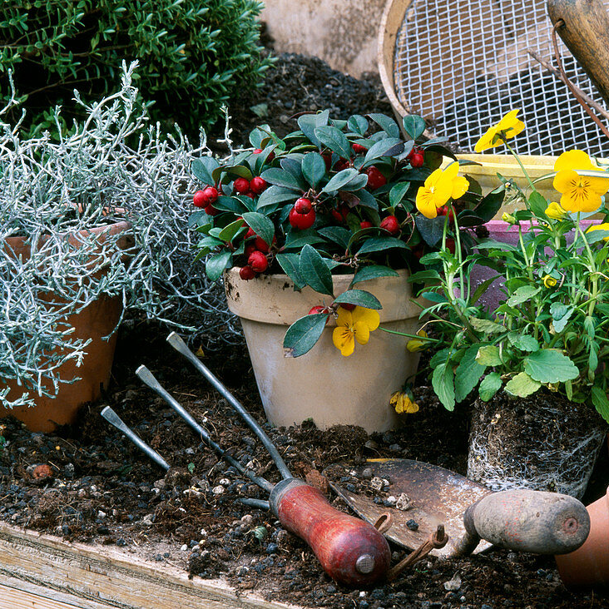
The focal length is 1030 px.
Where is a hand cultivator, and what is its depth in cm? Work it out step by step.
Location: (294, 497)
Edge pixels: (143, 365), (381, 580)
Size in pixels = √((381 − 143)² + (580 − 365)²) = 321 px
Physical size ≈ 21.8 cm
Depth = focal length × physical size / size in pixels = 1030 × 21.8 / 321 = 70.0 cm
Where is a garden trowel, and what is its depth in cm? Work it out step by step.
Location: (466, 510)
Edge pixels: (329, 482), (588, 532)
Size in pixels = √((588 − 329)² + (532 − 482)²) = 264 px
Physical size ≈ 19.6 cm
Depth = focal length × physical size / size in pixels = 1030 × 19.6 / 264 = 76.5 cm
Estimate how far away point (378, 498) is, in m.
0.82
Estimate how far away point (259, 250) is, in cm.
84.6
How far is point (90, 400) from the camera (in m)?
0.95
